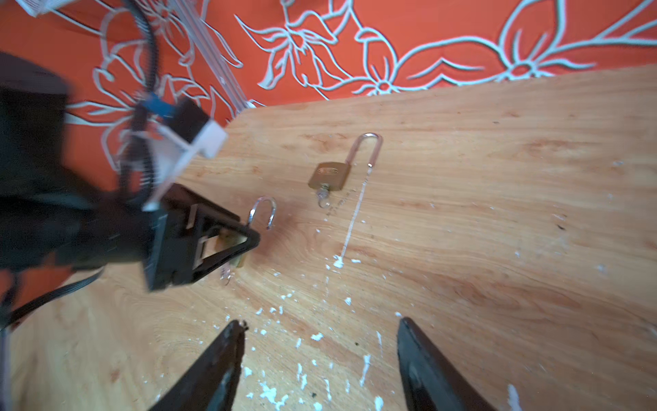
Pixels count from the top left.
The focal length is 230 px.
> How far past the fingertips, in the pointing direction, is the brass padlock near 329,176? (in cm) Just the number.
27.5
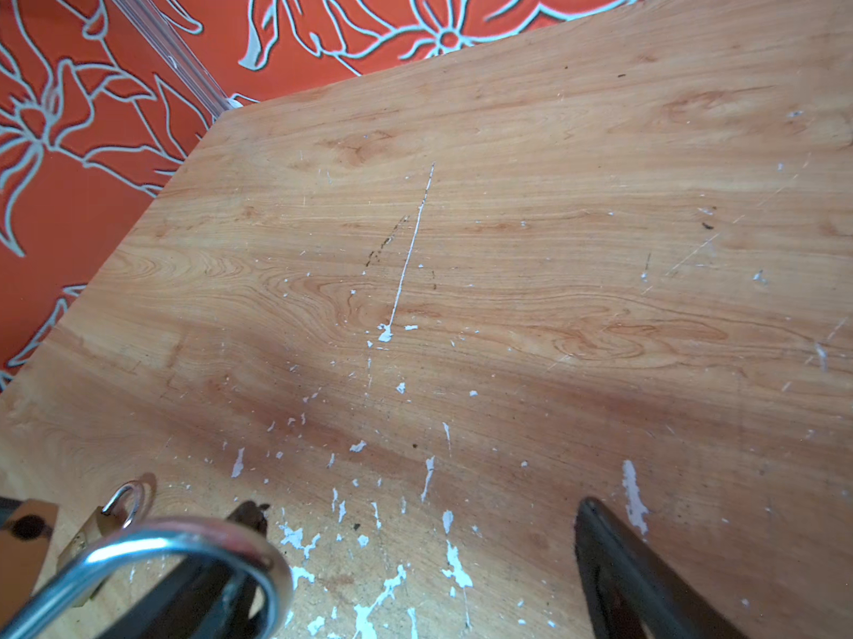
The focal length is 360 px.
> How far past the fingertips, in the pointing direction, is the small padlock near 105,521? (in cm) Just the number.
12.1
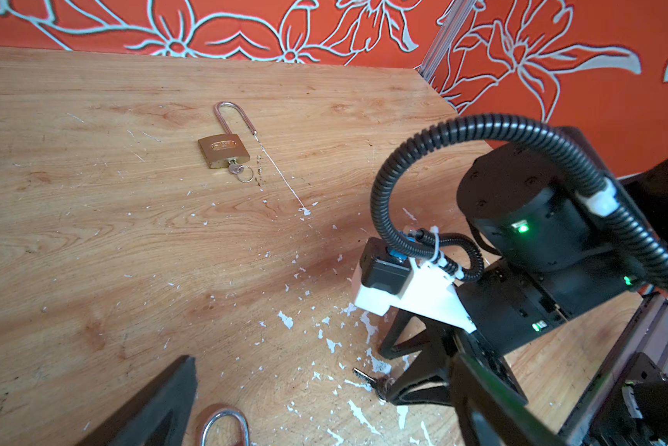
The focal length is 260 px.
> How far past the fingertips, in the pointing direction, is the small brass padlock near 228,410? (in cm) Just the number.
6.7
